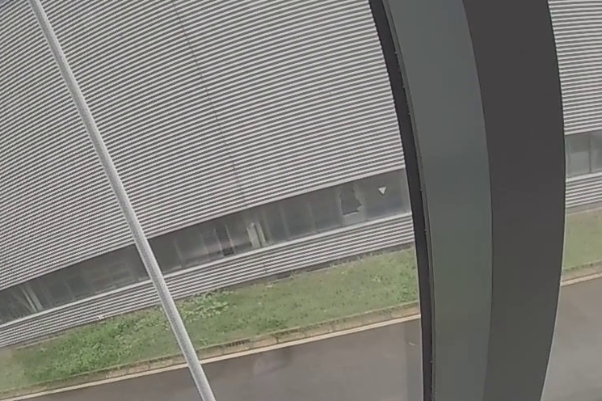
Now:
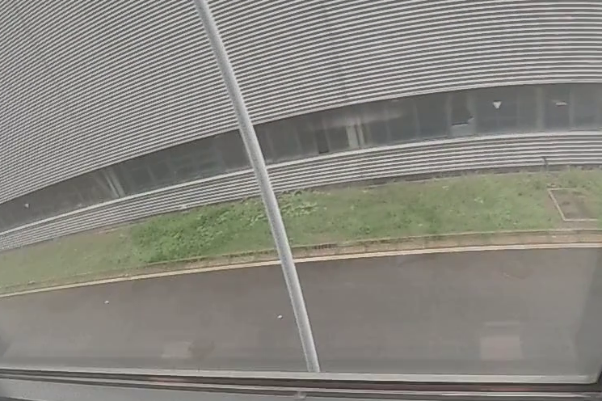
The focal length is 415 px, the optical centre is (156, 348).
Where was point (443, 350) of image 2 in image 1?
out of view
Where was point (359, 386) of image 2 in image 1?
out of view
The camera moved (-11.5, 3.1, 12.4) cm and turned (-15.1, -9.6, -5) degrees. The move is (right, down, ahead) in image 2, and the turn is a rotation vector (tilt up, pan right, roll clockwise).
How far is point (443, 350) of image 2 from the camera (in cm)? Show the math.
Same point in image 1: out of view, so can't triangulate
Depth ≈ 53.0 cm
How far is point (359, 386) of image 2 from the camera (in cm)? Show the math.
Same point in image 1: out of view, so can't triangulate
Depth ≈ 59.7 cm
